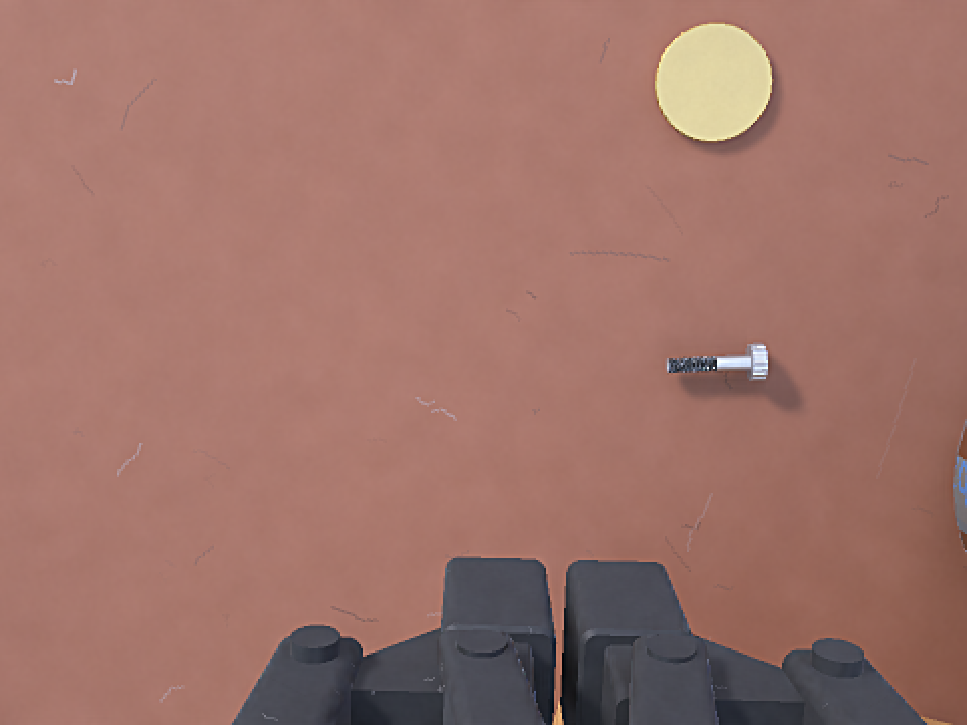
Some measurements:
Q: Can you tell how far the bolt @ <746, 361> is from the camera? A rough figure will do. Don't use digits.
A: Twenty-one centimetres.
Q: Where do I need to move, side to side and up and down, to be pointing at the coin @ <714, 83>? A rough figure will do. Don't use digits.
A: Right: four centimetres and up: six centimetres.
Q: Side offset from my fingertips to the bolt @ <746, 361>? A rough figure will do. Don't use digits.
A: Right: four centimetres.
